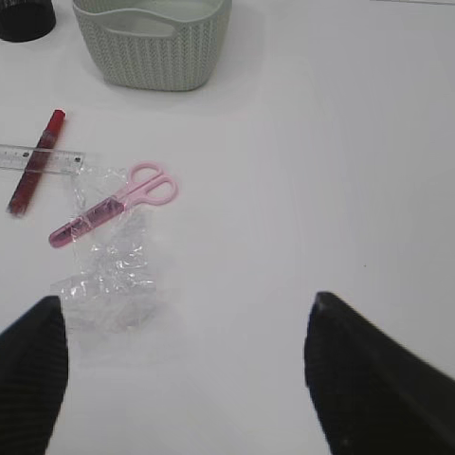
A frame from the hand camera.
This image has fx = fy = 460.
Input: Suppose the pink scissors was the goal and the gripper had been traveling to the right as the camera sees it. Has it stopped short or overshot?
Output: Overshot.
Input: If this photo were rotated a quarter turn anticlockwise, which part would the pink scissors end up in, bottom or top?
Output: Bottom.
